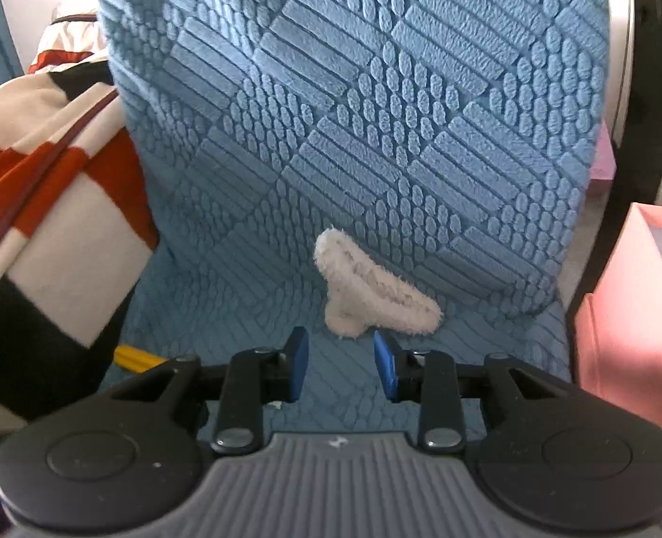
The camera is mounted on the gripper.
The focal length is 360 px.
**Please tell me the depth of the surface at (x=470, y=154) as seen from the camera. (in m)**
Approximately 0.178 m.

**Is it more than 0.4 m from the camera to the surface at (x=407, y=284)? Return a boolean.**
False

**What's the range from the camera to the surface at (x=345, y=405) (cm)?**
Approximately 26.1 cm.

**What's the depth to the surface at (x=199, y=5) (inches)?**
Approximately 6.2 in.

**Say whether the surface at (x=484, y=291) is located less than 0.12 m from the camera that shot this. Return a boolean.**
False

